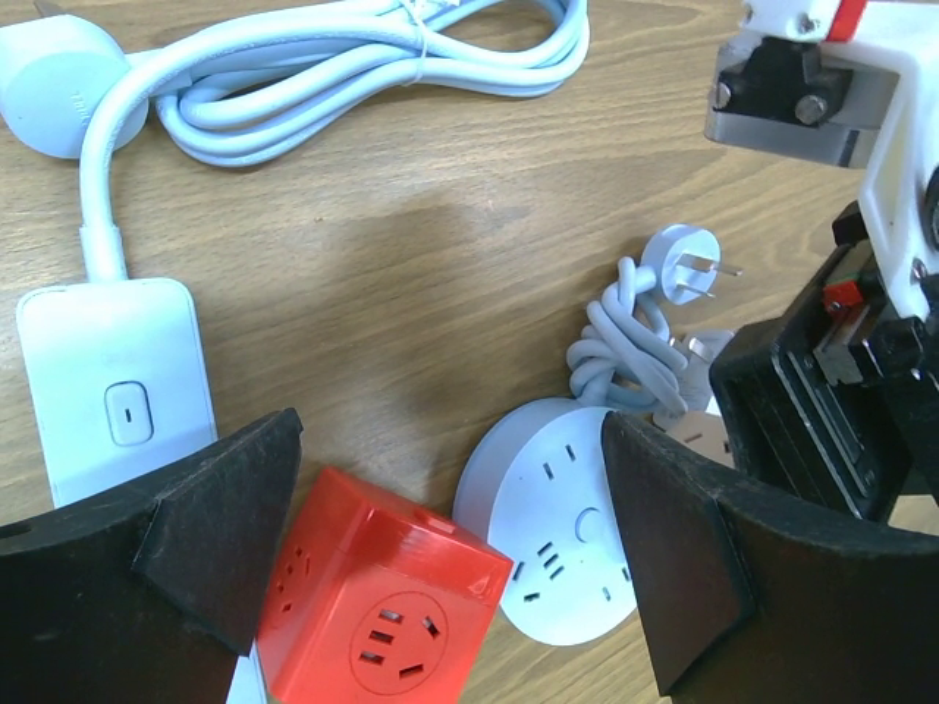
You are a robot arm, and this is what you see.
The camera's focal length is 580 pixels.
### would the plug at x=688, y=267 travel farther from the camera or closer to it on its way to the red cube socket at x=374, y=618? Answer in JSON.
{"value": "closer"}

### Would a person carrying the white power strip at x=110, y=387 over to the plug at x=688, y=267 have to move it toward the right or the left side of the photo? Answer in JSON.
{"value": "right"}

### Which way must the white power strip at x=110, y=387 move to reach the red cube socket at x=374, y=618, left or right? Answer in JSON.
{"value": "right"}

